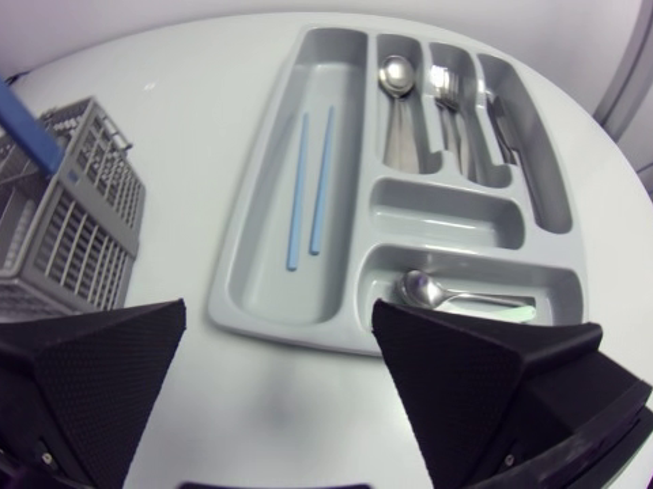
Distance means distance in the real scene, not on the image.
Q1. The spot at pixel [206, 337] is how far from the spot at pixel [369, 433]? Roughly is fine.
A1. 13cm.

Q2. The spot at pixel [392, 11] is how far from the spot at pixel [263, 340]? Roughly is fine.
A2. 61cm.

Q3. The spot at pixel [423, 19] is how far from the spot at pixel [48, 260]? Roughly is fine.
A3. 68cm.

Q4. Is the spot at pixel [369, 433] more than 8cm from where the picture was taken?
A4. Yes.

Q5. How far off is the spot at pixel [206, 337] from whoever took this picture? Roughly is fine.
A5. 20cm.

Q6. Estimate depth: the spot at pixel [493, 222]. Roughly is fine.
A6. 23cm.

